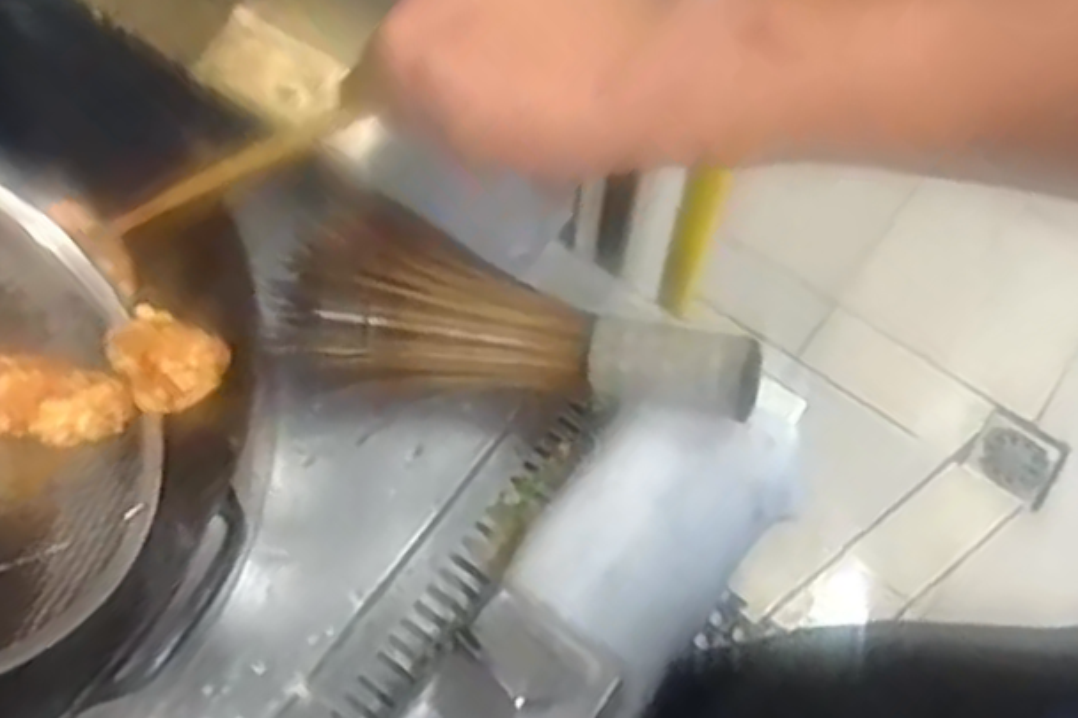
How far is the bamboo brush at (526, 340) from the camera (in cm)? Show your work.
Opposite edges: (298, 248), (751, 416)
Physical span across the line of sight ≈ 28.9 cm
Span in pixels = √((751 − 298)² + (416 − 248)²) = 483 px
Focal length ≈ 1160 px
Distance from the camera = focal length × physical span / span in pixels = 1160 × 28.9 / 483 = 69.4 cm
